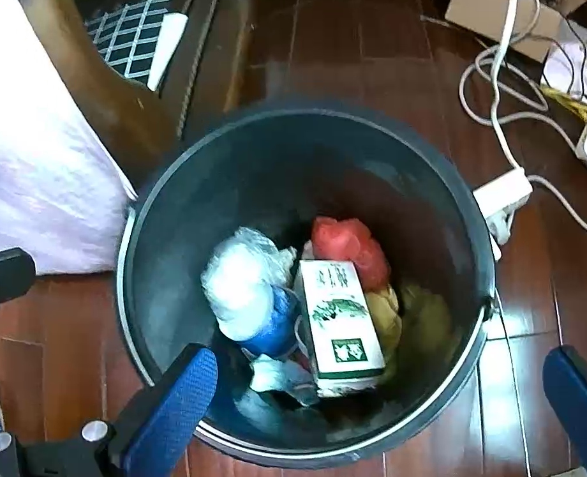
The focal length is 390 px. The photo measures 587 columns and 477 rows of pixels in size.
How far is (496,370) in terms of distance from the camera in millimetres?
414

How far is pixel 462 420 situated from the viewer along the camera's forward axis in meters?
0.40

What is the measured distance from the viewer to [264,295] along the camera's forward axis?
362 millimetres

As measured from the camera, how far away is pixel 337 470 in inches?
15.79

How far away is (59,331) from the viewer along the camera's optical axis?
495 millimetres

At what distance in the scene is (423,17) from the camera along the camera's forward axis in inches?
24.31

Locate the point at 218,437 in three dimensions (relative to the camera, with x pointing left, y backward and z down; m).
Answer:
(0.047, -0.200, 0.111)

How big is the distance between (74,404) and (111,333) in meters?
0.12

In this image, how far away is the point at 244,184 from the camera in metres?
0.34

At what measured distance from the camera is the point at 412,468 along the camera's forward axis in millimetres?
390

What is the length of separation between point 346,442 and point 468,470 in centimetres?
30.8

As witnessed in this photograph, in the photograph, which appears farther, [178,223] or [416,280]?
[416,280]

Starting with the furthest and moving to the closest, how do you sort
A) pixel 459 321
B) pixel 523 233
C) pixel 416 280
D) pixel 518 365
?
pixel 523 233 > pixel 518 365 > pixel 416 280 > pixel 459 321

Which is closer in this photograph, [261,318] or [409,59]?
[261,318]

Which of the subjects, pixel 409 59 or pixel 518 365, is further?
pixel 409 59

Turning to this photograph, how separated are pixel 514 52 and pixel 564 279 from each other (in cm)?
41.7

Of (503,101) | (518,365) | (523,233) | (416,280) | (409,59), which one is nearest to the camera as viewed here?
(416,280)

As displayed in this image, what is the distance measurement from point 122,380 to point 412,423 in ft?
1.36

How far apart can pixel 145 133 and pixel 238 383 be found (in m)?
0.23

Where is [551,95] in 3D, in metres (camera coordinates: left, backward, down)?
(-0.404, -0.498, -0.236)

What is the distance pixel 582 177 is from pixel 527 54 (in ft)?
0.81

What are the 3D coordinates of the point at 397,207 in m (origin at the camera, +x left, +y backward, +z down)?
(-0.087, -0.320, -0.026)

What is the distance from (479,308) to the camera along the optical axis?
208mm
